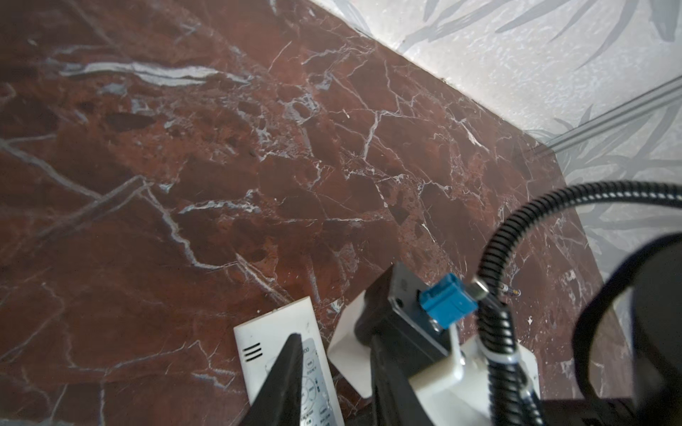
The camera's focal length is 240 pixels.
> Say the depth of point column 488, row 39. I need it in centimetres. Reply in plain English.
In camera coordinates, point column 488, row 39 has a depth of 43.0 centimetres.
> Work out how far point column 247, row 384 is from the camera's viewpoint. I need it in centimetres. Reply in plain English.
The distance between the lens and point column 247, row 384 is 15.1 centimetres.
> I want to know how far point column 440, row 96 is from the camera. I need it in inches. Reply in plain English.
From the lens, point column 440, row 96 is about 16.8 inches away.
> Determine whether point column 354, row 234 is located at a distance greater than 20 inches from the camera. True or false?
False.
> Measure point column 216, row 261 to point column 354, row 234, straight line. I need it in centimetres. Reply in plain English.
A string stretched from point column 216, row 261 to point column 354, row 234 would measure 12.5 centimetres.
